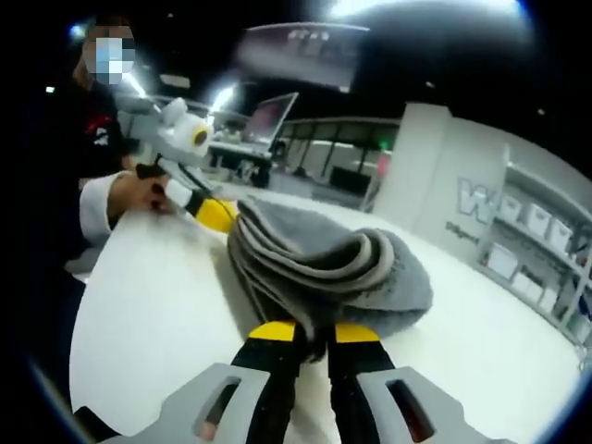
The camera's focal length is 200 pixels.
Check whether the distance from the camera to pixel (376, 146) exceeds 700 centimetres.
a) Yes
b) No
b
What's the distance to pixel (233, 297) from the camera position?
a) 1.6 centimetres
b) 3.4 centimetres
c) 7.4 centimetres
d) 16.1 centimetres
d
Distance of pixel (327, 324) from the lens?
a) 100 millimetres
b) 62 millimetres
a
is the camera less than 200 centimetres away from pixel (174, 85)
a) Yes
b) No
b
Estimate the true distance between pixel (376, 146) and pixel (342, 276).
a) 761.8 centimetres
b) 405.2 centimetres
b
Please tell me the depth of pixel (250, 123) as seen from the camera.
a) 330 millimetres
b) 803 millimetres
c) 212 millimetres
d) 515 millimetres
b
